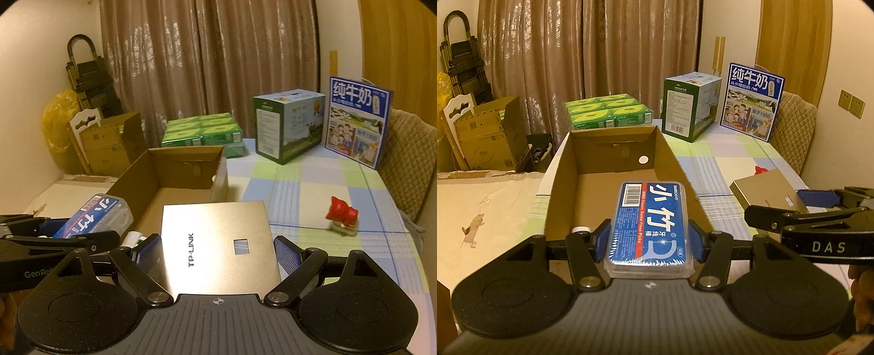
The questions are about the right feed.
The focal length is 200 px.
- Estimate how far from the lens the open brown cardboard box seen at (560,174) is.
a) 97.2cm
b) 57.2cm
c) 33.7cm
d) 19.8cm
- c
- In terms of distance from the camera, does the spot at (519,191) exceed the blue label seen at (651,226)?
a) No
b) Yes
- b
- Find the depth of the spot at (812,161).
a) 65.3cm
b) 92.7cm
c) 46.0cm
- b
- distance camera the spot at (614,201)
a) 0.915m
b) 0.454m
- b
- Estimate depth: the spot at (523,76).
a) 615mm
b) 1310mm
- b
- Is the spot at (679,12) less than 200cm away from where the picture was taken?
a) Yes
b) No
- a
